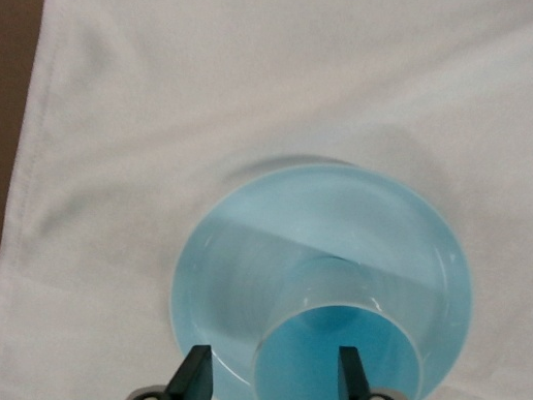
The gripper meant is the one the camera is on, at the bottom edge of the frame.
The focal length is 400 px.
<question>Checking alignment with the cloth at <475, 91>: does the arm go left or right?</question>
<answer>right</answer>
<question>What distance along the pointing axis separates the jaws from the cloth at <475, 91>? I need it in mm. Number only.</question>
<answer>73</answer>
